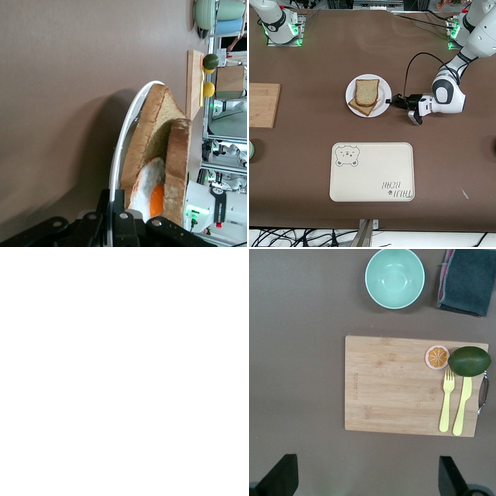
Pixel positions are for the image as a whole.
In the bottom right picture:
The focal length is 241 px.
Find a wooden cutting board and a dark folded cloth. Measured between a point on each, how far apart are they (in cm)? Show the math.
Wooden cutting board: pixel (397, 385), depth ≈ 57.6 cm
Dark folded cloth: pixel (469, 278), depth ≈ 50.9 cm
Gap across the image ≈ 27.6 cm
Depth gap = 57.6 - 50.9 = 6.7 cm
Distance = √(gap across the image² + depth gap²) = √(27.6² + 6.7²) = 28.4 cm
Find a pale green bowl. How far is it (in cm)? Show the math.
Location: (395, 277)
Opposite edges: (365, 277), (424, 277)
Apparent size = 424 - 365 = 59 px
True size ≈ 12.1 cm
Depth = focal length × true size / apparent size = 241 × 12.1 / 59 = 49.4 cm
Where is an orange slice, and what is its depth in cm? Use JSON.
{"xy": [437, 357], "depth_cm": 55.1}
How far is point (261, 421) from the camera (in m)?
0.63
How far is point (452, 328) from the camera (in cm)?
55.2
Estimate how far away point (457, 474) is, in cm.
12.4
